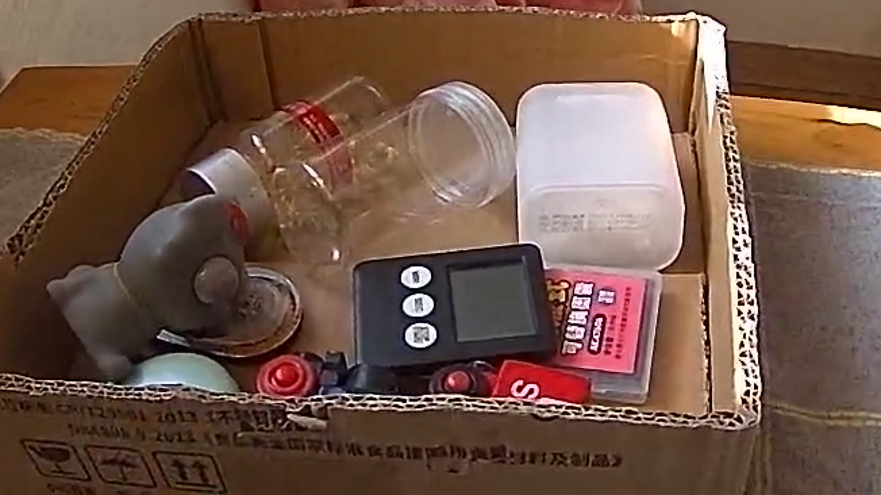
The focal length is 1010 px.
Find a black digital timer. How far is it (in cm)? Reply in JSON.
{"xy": [454, 309], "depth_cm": 35.4}
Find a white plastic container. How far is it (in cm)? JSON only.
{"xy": [596, 173], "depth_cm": 38.0}
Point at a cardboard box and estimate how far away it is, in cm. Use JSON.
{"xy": [346, 478], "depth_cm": 28.7}
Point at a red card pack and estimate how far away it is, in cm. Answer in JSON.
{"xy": [603, 322], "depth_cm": 36.1}
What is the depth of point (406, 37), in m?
0.460
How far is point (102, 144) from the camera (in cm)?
38.6
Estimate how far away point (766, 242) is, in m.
0.442
